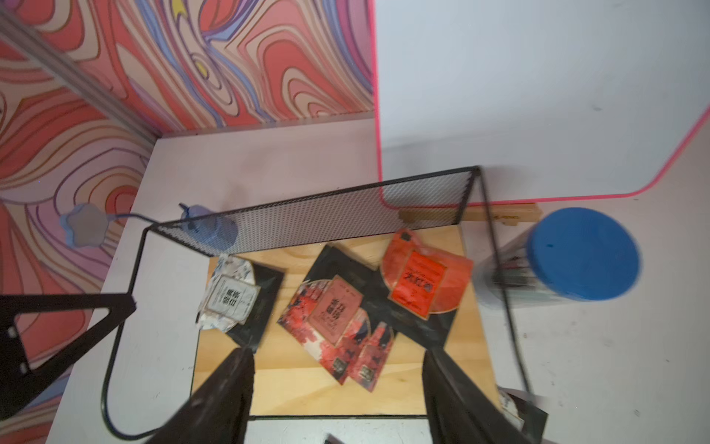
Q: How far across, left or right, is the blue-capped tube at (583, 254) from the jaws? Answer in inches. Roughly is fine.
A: right by 7in
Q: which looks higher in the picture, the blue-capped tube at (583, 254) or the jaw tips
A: the blue-capped tube at (583, 254)
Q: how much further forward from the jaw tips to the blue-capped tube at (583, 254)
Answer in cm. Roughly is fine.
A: 10cm
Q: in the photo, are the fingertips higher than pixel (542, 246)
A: no
